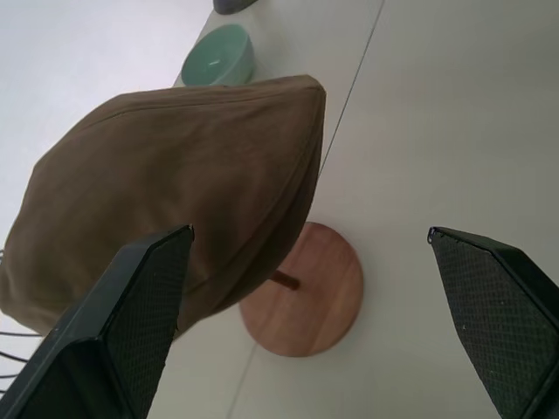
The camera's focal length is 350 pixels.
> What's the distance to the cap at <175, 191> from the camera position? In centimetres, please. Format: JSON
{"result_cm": 13.2}
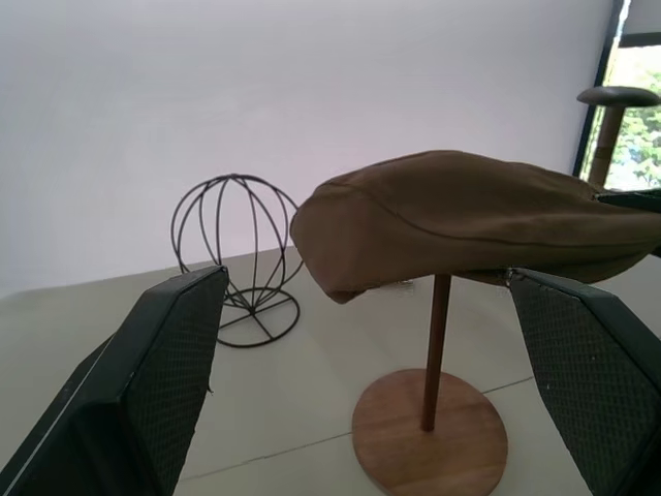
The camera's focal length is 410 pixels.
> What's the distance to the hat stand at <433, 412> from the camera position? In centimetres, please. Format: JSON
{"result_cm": 37.5}
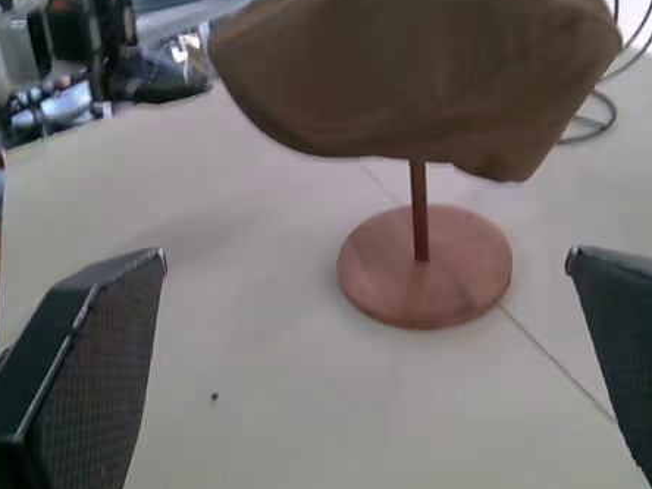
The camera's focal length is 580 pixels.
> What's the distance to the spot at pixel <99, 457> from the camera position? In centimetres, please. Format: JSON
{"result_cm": 7.1}
